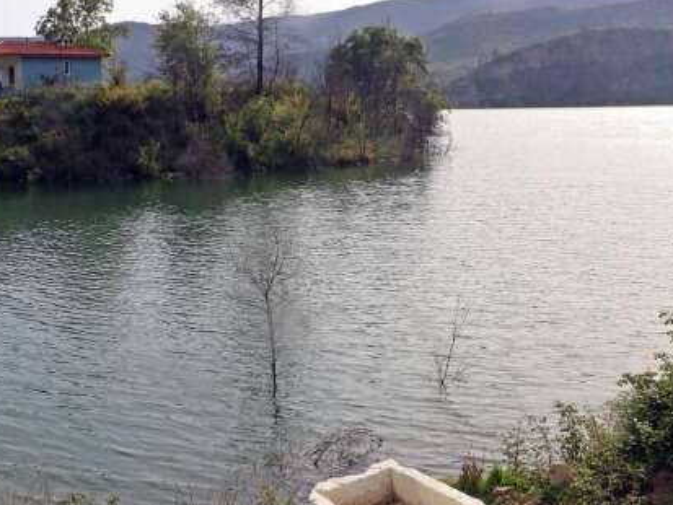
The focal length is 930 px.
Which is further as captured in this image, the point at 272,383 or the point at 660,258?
the point at 660,258

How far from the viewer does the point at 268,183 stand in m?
57.1

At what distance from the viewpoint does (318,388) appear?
17.6m

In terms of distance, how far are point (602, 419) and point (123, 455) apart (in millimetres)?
7400

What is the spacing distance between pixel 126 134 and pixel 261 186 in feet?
42.6

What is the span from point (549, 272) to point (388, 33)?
2114 inches

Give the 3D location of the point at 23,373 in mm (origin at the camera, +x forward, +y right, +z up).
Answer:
(19243, -6485, -2513)

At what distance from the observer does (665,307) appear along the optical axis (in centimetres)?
2231

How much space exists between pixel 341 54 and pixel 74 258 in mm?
49249

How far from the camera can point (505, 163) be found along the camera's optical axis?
210 feet

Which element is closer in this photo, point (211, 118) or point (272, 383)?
point (272, 383)

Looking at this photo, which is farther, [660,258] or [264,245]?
[264,245]

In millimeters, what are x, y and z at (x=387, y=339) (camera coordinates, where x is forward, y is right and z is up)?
(20524, 1111, -1918)

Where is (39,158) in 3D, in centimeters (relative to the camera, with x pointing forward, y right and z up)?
(6092, -1955, 618)

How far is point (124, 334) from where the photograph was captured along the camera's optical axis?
2204cm

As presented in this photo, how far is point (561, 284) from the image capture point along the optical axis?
25208 millimetres

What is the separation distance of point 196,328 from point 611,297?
10.4m

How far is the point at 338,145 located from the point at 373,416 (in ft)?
173

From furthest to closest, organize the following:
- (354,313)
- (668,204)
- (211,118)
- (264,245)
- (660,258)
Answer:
(211,118), (668,204), (264,245), (660,258), (354,313)

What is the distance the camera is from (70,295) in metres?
26.5

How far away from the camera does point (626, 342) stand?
64.2 feet

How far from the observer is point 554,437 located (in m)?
14.4

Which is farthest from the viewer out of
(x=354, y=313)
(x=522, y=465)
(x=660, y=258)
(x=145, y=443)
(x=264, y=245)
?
(x=264, y=245)
